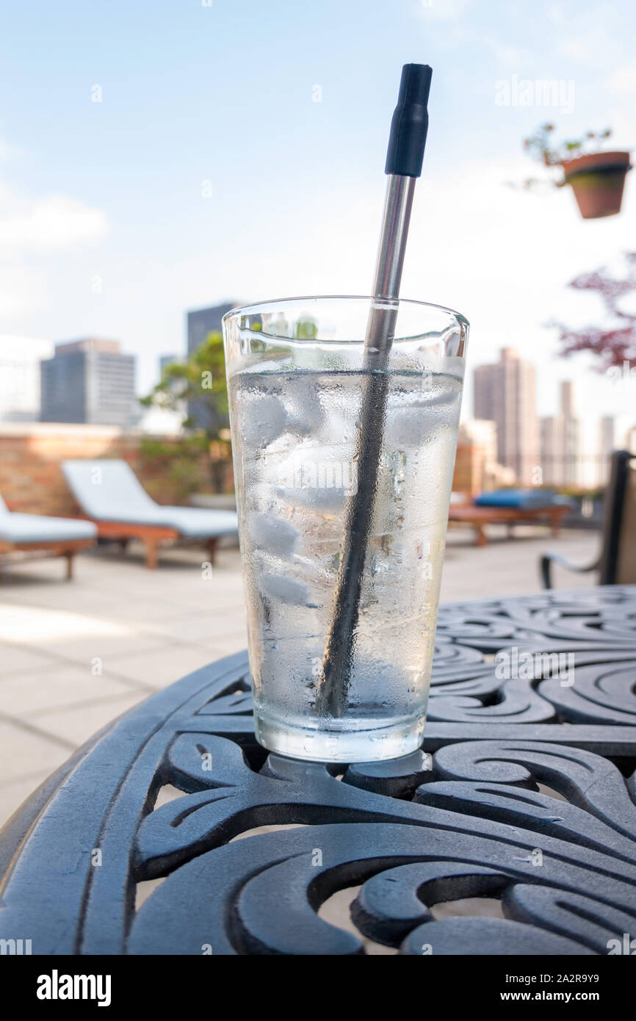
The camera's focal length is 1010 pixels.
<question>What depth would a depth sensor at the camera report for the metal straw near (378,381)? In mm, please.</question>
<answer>327</answer>
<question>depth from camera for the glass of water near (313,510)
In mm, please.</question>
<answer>328</answer>
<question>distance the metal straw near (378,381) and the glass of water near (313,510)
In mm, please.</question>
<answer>46</answer>
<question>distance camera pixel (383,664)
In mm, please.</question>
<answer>327</answer>
